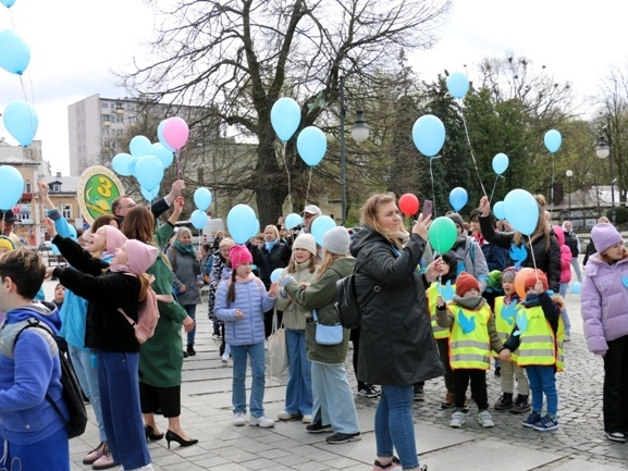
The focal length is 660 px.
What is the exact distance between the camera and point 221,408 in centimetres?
711

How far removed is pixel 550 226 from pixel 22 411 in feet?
19.2

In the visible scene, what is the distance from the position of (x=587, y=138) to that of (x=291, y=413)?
1898 inches

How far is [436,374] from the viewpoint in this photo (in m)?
4.38

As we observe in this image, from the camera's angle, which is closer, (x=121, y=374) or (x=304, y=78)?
(x=121, y=374)

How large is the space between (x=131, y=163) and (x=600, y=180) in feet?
163

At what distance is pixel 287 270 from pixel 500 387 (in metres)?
3.06

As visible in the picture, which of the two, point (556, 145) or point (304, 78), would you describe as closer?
point (556, 145)

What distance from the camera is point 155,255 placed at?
4316 millimetres

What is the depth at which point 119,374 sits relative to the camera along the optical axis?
14.6 ft

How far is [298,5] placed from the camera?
20906 millimetres

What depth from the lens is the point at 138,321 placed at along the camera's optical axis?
176 inches

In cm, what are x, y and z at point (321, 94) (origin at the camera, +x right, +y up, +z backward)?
(21, 390, -1828)

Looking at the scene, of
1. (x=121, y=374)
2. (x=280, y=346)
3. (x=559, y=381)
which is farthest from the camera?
(x=559, y=381)

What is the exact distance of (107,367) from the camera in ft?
14.6

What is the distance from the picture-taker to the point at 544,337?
19.7 ft

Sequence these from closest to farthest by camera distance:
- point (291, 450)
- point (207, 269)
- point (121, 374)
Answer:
point (121, 374)
point (291, 450)
point (207, 269)

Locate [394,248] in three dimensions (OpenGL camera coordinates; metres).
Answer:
(0.55, -0.09, -4.55)

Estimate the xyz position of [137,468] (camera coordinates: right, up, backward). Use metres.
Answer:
(-1.20, -1.59, -4.51)

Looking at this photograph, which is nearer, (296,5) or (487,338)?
(487,338)

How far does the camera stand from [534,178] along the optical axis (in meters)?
41.0

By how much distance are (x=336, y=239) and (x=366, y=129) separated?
9.65 metres

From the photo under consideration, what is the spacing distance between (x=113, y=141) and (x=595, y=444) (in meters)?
45.8
